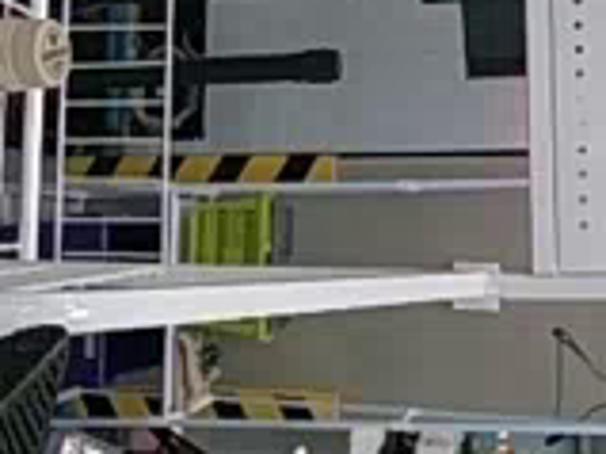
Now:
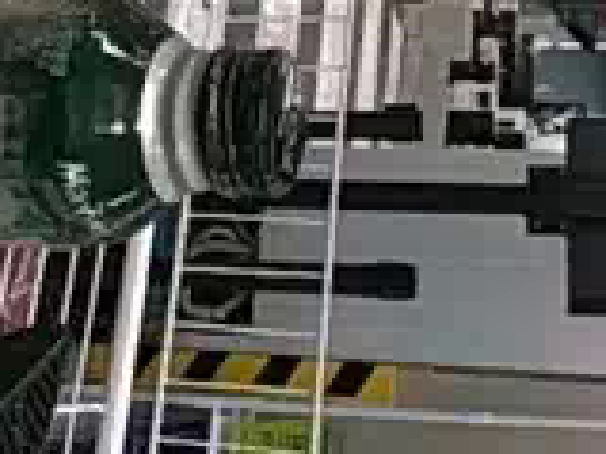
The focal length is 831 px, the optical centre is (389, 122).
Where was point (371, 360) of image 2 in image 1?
[314, 151]
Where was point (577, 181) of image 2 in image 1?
out of view
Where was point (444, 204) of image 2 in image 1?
out of view
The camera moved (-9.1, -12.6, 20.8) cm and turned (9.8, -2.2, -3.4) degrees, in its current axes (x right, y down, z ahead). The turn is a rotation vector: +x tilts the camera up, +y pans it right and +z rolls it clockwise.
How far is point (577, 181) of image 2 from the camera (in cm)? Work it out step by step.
In image 1: out of view, so can't triangulate
Depth by eye ≈ 131.8 cm
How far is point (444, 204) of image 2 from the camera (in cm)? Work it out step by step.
In image 1: out of view, so can't triangulate
Depth by eye ≈ 132.5 cm
